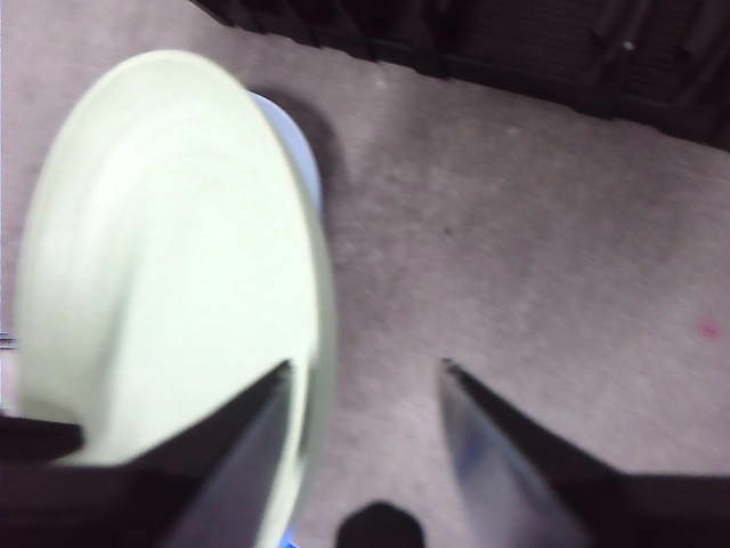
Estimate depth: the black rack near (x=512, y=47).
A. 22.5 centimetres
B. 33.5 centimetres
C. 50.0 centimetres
B. 33.5 centimetres
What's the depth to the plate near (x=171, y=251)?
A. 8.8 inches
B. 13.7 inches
A. 8.8 inches
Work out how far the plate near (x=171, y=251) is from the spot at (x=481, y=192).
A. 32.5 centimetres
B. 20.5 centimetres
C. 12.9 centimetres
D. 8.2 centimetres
B. 20.5 centimetres
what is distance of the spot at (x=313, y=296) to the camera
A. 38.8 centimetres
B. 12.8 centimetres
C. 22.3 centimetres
B. 12.8 centimetres
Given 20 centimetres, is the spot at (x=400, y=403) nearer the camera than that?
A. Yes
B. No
B. No
